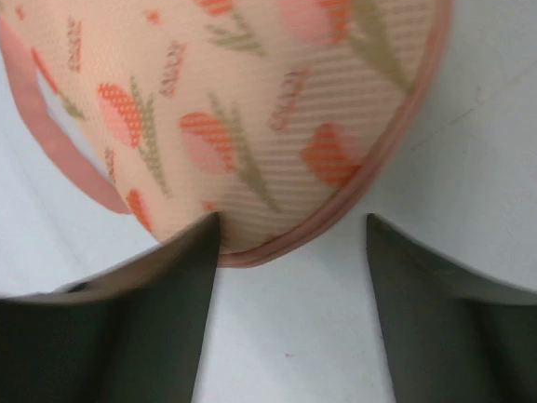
Sideways bump of the pink strap at (56, 144) with the gripper: trailing edge is right or left, camera view? Answer: right
If someone blew on the pink strap at (56, 144) from the side facing the middle of the photo, which way would it drift in the image, left or right? Answer: left
